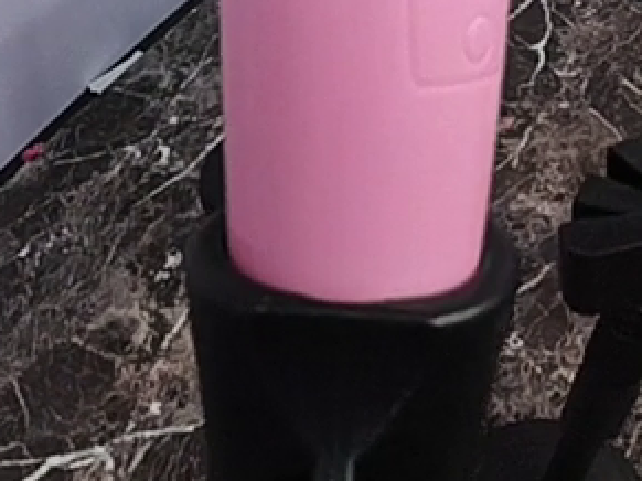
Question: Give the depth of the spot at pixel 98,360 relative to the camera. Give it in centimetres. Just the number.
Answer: 43.7

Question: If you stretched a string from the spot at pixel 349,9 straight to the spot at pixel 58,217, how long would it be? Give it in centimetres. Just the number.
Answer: 48.6

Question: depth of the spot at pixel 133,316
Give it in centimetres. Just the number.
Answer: 45.8

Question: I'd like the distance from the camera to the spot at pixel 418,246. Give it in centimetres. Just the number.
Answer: 8.3

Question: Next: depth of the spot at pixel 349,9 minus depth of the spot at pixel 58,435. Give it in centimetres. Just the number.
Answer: -33.2

